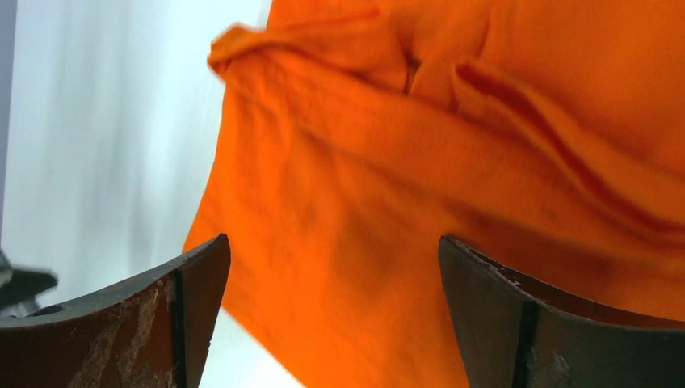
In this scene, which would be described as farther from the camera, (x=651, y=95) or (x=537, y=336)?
(x=651, y=95)

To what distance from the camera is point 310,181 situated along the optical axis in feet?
0.599

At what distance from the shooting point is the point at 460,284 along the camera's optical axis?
0.409 feet

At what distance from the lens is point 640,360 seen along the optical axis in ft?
0.166

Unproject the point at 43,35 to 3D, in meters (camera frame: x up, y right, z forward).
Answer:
(0.175, -0.327, 0.377)

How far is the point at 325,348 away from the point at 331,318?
17mm

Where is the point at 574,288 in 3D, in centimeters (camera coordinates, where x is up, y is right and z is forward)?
(-3.2, 8.2, 12.2)

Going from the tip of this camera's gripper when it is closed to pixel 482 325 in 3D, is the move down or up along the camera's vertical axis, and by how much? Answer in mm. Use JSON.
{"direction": "down", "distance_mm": 18}

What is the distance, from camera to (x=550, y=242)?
123mm

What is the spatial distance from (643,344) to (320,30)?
0.151 metres

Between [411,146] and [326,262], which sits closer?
[411,146]

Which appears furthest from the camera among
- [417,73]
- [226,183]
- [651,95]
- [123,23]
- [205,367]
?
[123,23]

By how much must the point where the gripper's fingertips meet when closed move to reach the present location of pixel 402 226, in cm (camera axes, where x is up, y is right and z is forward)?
(0.7, 3.1, 1.0)

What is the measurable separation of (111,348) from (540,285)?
0.341 ft

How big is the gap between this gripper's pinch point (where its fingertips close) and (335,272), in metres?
0.032

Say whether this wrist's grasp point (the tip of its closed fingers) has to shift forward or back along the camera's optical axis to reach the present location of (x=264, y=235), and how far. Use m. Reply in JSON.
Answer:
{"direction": "forward", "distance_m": 0.050}

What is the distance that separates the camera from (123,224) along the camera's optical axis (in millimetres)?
303

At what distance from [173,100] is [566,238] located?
256 millimetres

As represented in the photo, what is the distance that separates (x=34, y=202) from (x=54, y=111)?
0.125m

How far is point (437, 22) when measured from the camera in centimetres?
14.0

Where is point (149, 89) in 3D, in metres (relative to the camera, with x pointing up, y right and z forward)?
(0.084, -0.152, 0.271)

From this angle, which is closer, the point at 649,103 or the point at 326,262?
the point at 649,103

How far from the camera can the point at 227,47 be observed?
0.177 metres

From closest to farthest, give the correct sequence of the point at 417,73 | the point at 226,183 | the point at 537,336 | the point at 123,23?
the point at 537,336
the point at 417,73
the point at 226,183
the point at 123,23

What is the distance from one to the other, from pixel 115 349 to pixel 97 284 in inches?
12.98

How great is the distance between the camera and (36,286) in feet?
0.825

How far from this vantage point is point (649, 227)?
10.5 cm
